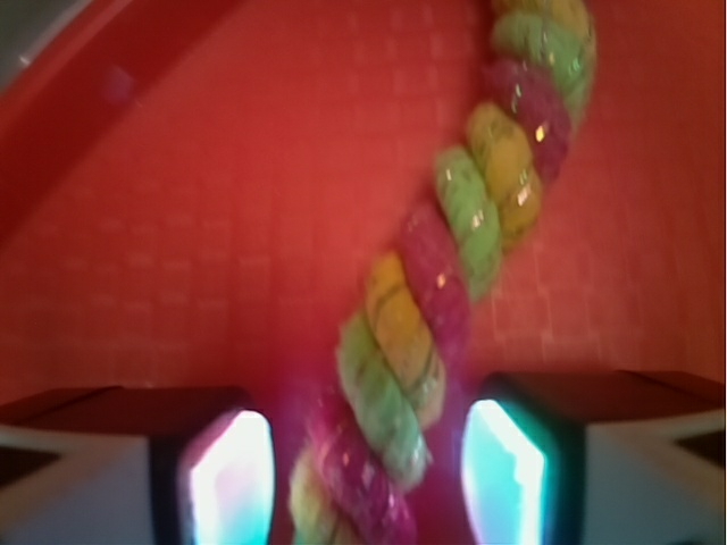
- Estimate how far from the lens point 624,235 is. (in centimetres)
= 8.3
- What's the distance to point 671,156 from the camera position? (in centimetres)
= 8.3
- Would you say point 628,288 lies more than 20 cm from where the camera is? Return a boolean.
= False
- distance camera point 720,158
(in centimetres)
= 8.2
